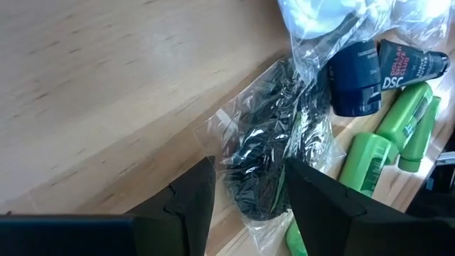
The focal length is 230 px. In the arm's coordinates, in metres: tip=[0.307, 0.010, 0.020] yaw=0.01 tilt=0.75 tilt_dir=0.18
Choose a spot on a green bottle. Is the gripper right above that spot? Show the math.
Green bottle: pixel (414, 151)
Spot straight below the gripper: (240, 166)
Gap right in the image ≈ 0.271 m
Gap up in the image ≈ -0.049 m, ignoring height (the point only appears above the landing spot because of the viewpoint)
Image right, in the arm's axes = (cos(yaw), sin(yaw)) = (cos(0.01), sin(0.01)) = (1.000, 0.010)
Image up, in the arm's axes = (-sin(yaw), cos(yaw)) = (-0.010, 1.000)
Move = gap right × image right + gap up × image up = 0.271 × (1.000, 0.010) + (-0.049) × (-0.010, 1.000) = (0.271, -0.046) m
New position = tip + move = (0.307, 0.010) + (0.271, -0.046) = (0.578, -0.036) m
Distance to move = √(0.271² + (-0.046)²) = 0.275 m
Lined up (within 0.02 m)? 0.275 ≥ 0.02, so no
